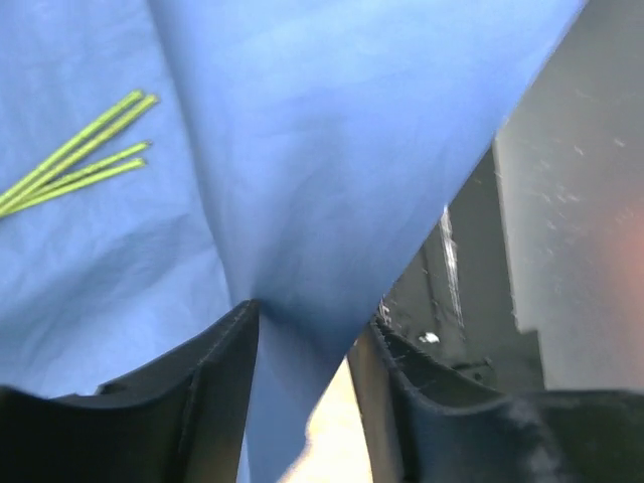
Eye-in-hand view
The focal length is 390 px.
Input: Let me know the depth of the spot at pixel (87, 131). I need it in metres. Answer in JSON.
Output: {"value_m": 0.28}
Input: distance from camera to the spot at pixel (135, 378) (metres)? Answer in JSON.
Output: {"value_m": 0.08}
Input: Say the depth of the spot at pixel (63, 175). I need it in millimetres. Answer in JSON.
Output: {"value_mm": 289}
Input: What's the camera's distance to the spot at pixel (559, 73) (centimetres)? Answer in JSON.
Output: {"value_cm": 29}
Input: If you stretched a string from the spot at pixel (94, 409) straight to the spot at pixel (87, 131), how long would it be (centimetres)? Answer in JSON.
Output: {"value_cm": 30}
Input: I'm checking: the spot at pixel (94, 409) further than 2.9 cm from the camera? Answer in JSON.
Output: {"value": true}
